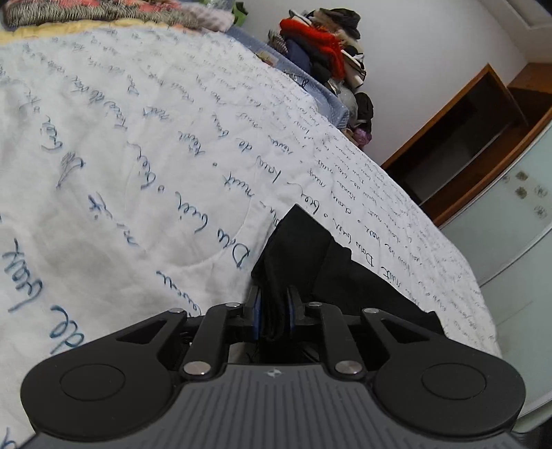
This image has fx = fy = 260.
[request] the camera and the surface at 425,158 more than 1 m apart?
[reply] yes
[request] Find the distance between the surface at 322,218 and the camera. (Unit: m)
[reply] Somewhere near 0.308 m.
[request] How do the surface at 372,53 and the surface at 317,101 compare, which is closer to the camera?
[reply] Closer: the surface at 317,101
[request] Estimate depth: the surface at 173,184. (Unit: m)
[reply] Looks like 0.194 m.
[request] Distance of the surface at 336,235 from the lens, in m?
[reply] That's 0.307 m.
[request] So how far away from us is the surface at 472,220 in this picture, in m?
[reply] Estimated at 1.386 m.
